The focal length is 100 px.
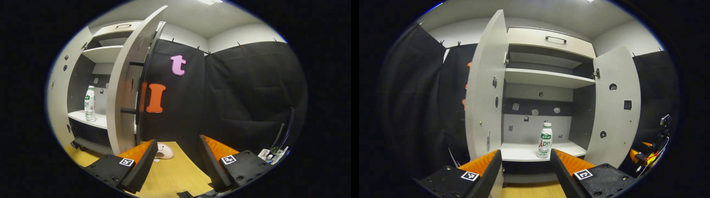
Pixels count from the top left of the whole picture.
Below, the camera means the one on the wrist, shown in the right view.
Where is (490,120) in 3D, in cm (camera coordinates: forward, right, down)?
(25.5, -12.0, 6.8)

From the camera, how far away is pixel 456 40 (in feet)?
2.56

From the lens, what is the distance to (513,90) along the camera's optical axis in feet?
2.19

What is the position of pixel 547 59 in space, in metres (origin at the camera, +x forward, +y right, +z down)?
(0.598, 0.087, -0.285)

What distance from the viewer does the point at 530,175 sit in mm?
445

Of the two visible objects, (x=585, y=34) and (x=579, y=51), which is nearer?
(x=579, y=51)

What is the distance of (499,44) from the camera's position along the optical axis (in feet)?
0.88

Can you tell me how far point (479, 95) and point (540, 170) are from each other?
0.64 meters

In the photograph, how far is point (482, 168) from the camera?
0.258ft

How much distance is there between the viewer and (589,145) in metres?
0.44

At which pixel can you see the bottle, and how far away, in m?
[545, 140], 0.418 m

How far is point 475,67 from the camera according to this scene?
151mm

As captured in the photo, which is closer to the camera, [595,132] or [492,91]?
[492,91]

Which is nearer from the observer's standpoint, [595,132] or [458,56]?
[595,132]

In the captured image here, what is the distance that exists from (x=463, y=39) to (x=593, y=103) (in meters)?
1.50

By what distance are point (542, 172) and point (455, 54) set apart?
1390 millimetres

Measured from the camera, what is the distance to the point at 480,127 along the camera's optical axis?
0.18 m

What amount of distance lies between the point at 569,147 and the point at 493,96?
1.835 feet
